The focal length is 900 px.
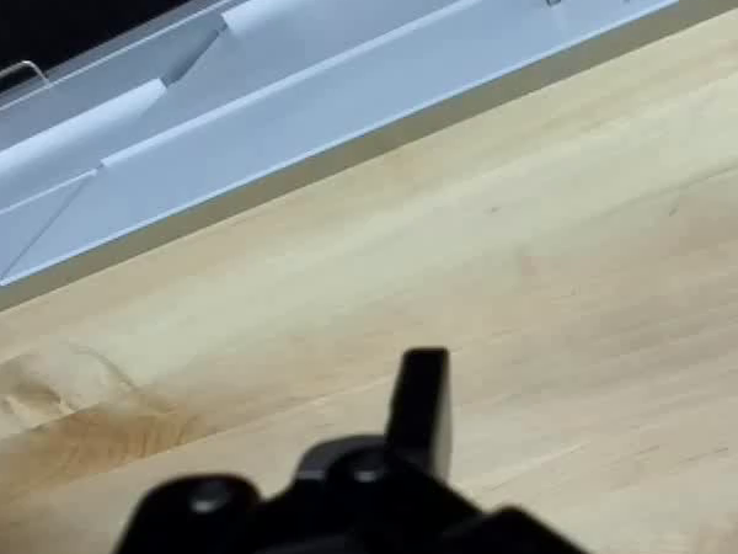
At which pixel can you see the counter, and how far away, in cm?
[670,250], 40.2 cm

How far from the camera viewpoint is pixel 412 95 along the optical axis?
0.429 metres

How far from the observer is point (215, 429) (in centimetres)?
50.6

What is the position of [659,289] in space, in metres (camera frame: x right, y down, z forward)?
(0.138, 0.006, 0.415)

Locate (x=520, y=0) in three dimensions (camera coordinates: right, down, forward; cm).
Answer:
(8.3, -15.0, 48.5)

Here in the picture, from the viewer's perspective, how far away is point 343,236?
0.425 meters

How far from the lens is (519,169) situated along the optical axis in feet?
1.284

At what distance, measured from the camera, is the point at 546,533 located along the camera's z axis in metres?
0.093

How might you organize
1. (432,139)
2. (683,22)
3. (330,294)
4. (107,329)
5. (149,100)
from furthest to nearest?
1. (149,100)
2. (107,329)
3. (330,294)
4. (432,139)
5. (683,22)

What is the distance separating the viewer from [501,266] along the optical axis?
42.1 cm

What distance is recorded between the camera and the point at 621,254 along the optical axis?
40.7 cm

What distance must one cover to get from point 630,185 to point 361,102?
5.92 inches

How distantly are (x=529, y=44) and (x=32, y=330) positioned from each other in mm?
282

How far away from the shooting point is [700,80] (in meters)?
0.356

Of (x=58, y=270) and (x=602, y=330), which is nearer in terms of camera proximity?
(x=602, y=330)

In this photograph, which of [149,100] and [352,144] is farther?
[149,100]

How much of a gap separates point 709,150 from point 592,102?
0.184 feet

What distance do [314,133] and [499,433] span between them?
0.184 m
